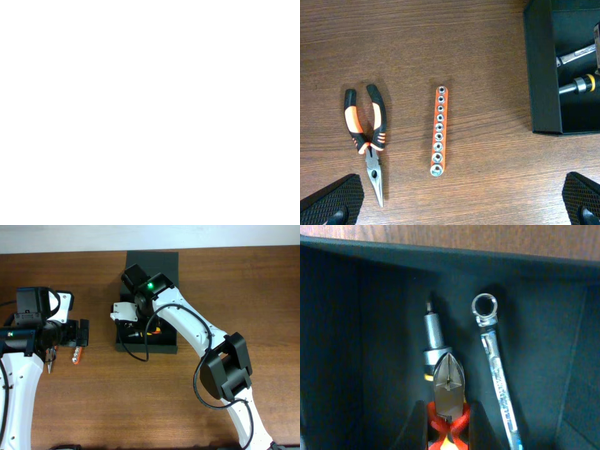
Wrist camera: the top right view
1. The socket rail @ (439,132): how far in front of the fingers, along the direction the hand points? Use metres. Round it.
0.17m
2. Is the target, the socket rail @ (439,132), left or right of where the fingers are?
left
